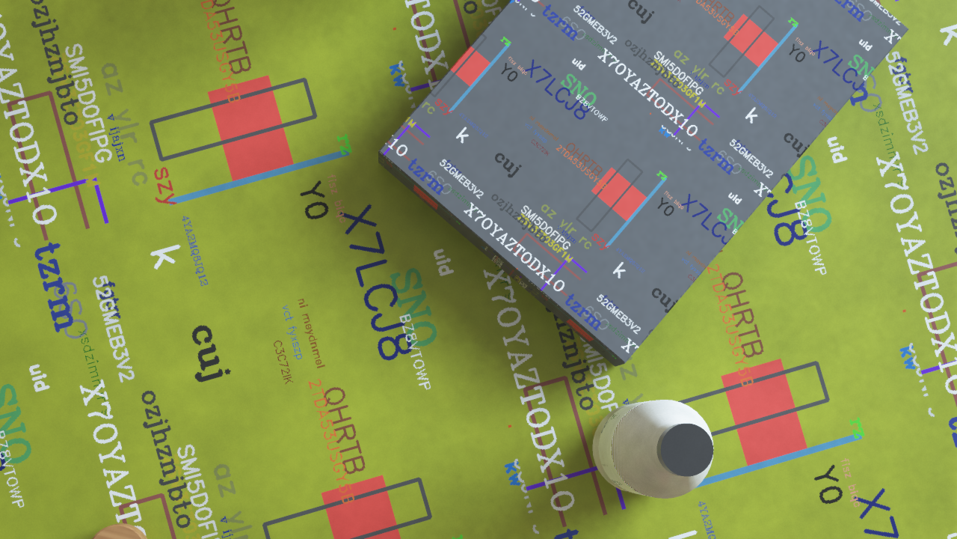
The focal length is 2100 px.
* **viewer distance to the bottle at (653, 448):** 1.22 meters.
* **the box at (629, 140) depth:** 1.38 meters.
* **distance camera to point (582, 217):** 1.37 meters.
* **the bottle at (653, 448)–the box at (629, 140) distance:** 0.25 meters.
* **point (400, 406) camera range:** 1.41 meters.
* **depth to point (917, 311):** 1.43 meters.
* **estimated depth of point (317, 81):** 1.43 meters.
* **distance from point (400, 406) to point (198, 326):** 0.15 meters.
